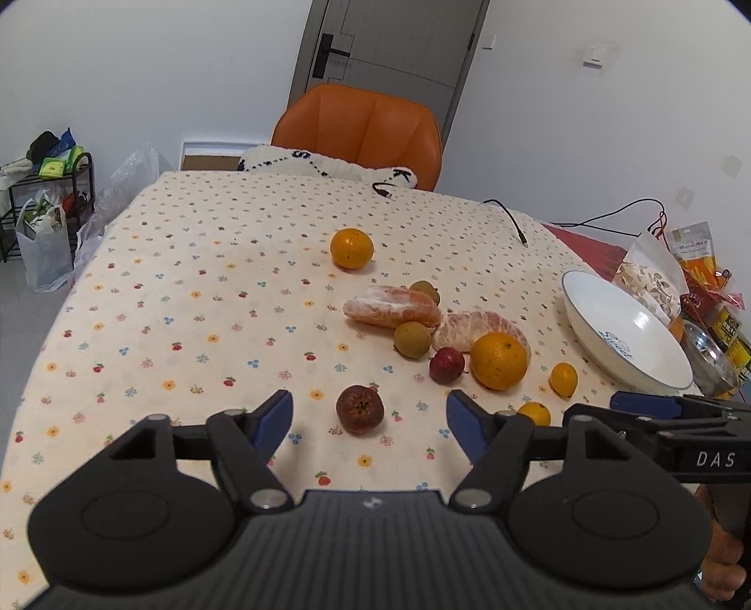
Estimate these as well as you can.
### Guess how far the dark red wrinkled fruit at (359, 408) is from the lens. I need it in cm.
18

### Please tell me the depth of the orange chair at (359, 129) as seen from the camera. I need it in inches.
36

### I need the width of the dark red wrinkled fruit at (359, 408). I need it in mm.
25

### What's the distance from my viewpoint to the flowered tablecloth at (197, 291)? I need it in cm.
24

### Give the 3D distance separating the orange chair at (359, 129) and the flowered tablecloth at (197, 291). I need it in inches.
33

